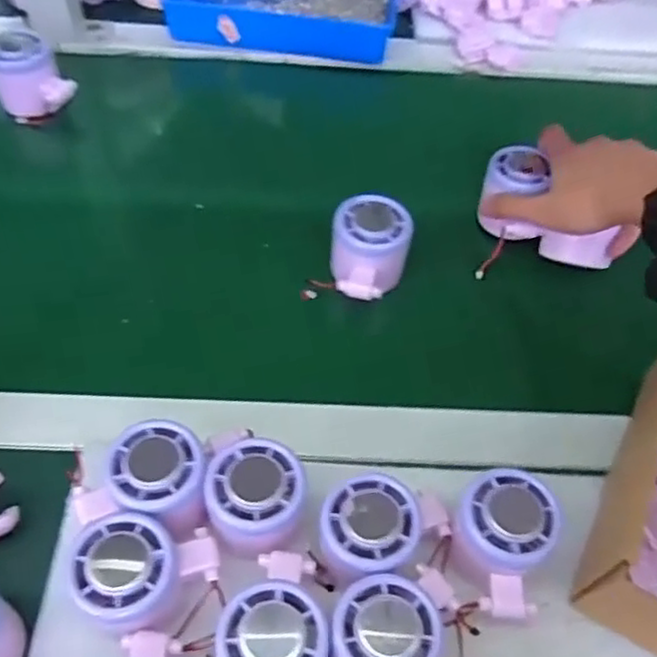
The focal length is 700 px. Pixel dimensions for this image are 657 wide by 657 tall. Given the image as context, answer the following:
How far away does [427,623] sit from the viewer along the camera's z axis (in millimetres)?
344

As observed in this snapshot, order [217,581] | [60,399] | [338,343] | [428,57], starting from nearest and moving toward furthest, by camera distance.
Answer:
[217,581]
[60,399]
[428,57]
[338,343]

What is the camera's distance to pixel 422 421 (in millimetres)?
522

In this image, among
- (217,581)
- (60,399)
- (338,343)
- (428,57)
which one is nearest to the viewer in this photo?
(217,581)

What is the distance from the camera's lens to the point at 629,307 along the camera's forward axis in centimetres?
57.9

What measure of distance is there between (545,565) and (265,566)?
170 millimetres

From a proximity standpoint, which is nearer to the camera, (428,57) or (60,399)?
(60,399)

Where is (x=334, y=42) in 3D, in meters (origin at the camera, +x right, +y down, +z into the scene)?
(0.006, -0.277, 0.712)

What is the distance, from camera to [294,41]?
0.713 m

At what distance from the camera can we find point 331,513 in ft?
1.227

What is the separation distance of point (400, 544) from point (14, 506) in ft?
0.766

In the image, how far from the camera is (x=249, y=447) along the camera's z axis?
0.396 m

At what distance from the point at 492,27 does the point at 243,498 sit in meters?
0.577

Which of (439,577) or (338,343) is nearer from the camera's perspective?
(439,577)

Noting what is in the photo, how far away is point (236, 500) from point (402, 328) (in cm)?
52.1

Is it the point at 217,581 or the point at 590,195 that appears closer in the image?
the point at 217,581

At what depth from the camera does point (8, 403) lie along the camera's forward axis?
463 millimetres

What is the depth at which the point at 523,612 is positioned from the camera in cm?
36.9

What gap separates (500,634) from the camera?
1.281 feet

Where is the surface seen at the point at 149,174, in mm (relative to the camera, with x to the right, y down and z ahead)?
(-213, -179, 846)

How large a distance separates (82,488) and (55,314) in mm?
653

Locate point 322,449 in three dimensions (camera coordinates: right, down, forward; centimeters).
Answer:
(-0.5, 8.9, 49.7)

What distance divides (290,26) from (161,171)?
0.791ft
